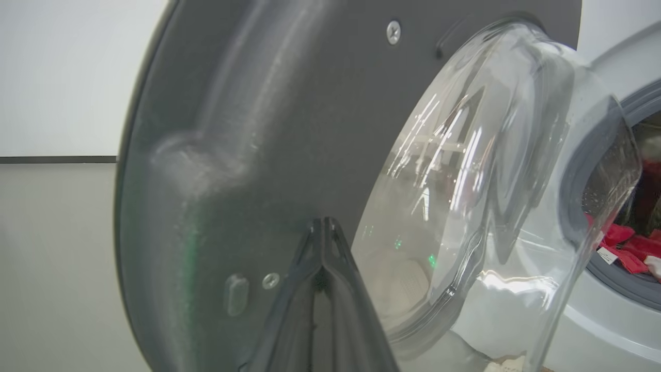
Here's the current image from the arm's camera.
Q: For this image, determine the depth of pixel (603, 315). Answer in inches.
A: around 14.1 in
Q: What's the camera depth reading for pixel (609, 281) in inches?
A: around 13.6 in
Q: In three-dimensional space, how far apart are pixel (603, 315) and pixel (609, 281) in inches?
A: around 2.4 in
